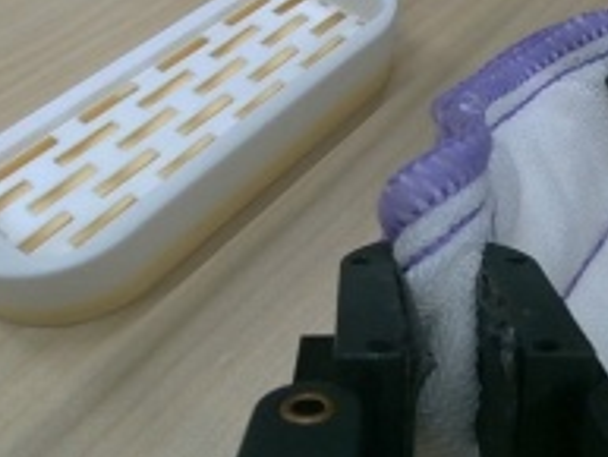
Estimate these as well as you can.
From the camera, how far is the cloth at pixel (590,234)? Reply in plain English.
Close to 12.5 cm.

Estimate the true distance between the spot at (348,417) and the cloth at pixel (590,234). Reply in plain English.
It's about 7.9 cm.

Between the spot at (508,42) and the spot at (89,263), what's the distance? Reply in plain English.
About 17.6 cm apart.

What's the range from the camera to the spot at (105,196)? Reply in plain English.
About 20.1 cm.

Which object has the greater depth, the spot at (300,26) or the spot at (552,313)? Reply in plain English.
My answer is the spot at (300,26).

